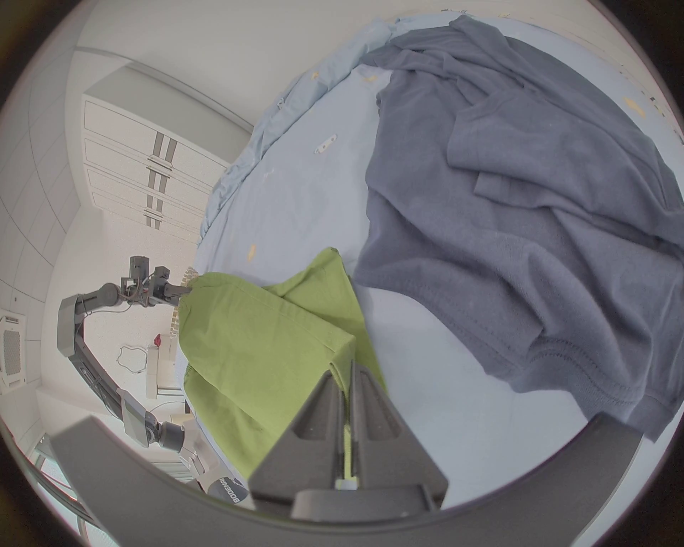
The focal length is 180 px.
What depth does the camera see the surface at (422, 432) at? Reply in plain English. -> Depth: 87 millimetres.
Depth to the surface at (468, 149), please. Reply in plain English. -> Estimated at 99 millimetres.
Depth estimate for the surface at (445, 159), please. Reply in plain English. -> 113 millimetres, roughly.
